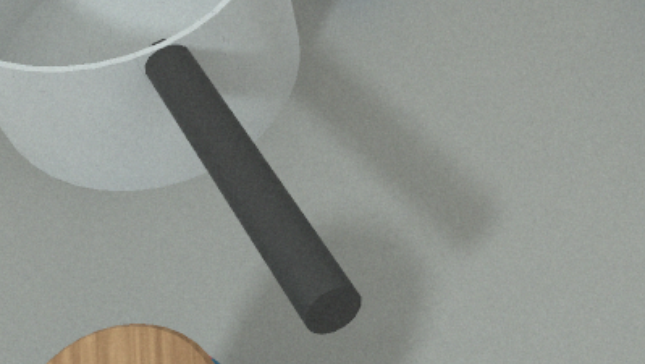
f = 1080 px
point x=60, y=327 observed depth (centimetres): 52.7
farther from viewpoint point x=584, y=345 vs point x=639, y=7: point x=639, y=7
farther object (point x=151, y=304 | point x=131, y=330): point x=151, y=304
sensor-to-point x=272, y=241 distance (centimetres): 39.6
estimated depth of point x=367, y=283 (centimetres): 51.5
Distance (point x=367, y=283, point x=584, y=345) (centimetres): 10.7
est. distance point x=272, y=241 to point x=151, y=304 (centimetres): 14.9
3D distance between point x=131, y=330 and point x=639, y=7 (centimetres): 36.1
